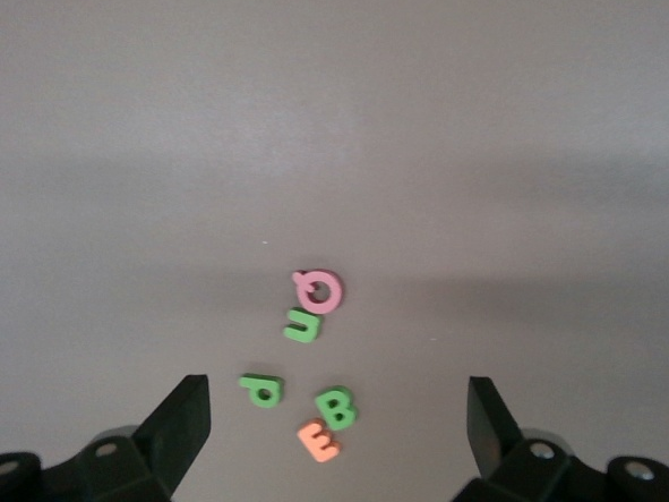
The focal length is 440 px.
0.3 m forward along the gripper axis — would that still leave it short of the orange letter located at (319, 443)? (yes/no) Answer: No.
Estimate the left/right move needed to align the gripper with the orange letter located at (319, 443). Answer: Left: 0.026 m.
Looking through the wrist camera, do I go up or down to face the orange letter located at (319, 443) head-on? Answer: Down.
